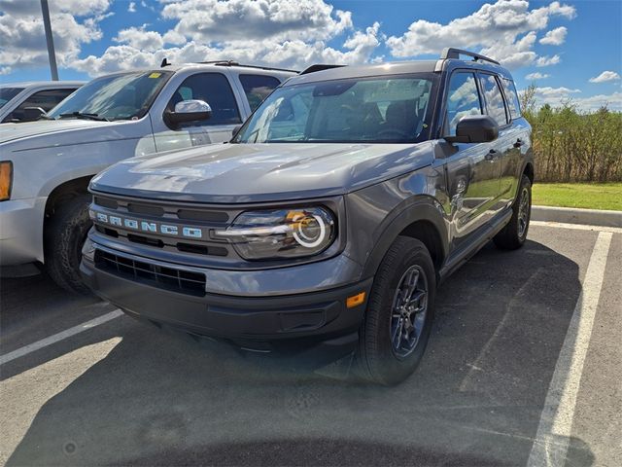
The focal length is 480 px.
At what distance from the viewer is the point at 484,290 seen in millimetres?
4180

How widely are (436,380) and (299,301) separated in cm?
121

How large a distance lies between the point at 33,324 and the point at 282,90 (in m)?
2.79

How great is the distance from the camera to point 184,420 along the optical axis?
2.50 metres

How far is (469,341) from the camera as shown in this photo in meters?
3.26

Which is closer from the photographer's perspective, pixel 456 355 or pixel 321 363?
pixel 321 363

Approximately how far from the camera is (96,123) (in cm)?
424

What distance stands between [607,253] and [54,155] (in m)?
5.51

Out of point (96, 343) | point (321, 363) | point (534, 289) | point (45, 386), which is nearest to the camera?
point (321, 363)

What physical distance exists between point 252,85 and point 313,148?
298cm

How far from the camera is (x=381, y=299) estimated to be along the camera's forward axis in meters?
2.38

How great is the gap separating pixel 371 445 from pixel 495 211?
270 cm

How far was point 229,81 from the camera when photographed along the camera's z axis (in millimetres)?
5312

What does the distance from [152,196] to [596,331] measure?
123 inches

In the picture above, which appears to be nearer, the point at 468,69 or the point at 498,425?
the point at 498,425

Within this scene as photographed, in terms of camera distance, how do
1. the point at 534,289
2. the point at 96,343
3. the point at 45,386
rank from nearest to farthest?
the point at 45,386 < the point at 96,343 < the point at 534,289

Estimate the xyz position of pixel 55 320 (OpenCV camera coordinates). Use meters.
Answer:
(-2.07, 0.70, 3.85)

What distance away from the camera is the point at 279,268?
2.13m

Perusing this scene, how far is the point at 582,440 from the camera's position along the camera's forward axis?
7.48 ft

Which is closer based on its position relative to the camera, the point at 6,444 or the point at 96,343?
the point at 6,444

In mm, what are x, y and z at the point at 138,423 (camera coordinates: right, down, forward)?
(-903, 995, 2486)

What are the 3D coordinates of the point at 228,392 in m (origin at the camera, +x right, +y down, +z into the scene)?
(-0.47, 0.92, 2.74)

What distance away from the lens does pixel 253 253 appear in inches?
85.2
